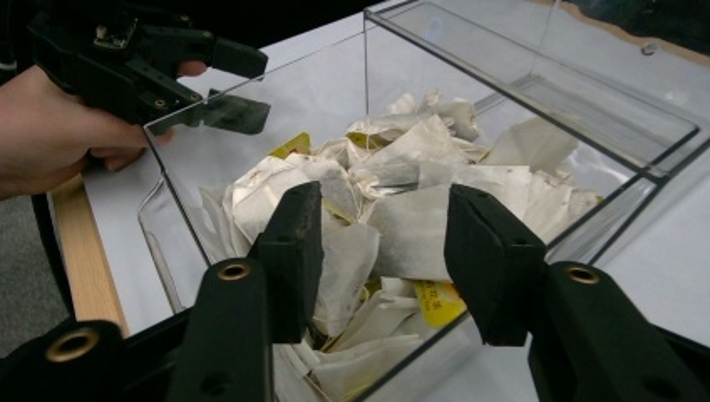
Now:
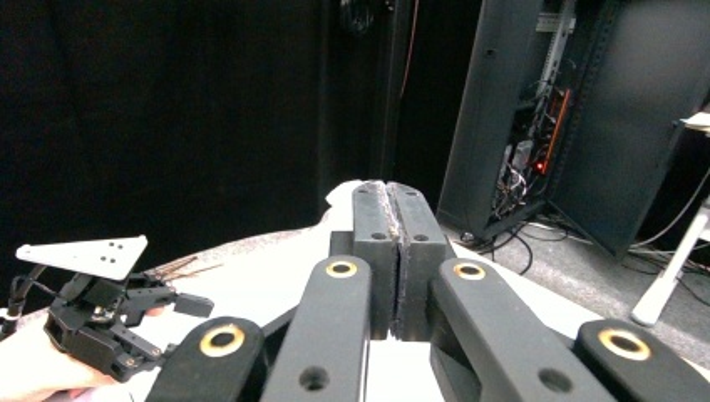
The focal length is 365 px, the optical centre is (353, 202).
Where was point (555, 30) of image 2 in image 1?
out of view
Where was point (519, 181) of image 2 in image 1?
out of view
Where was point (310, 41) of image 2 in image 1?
out of view
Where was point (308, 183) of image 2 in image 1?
out of view
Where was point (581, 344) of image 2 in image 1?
on the gripper
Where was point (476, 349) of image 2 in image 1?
on the gripper
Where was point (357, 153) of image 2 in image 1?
out of view
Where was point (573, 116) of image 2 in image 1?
out of view
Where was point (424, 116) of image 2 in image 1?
out of view
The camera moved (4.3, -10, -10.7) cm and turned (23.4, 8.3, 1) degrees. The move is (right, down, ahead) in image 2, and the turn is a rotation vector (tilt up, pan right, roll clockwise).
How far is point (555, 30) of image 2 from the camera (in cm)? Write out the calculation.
In image 1: out of view, so can't triangulate
Depth ≈ 172.7 cm
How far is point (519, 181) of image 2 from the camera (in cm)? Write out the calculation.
In image 1: out of view, so can't triangulate
Depth ≈ 182.5 cm
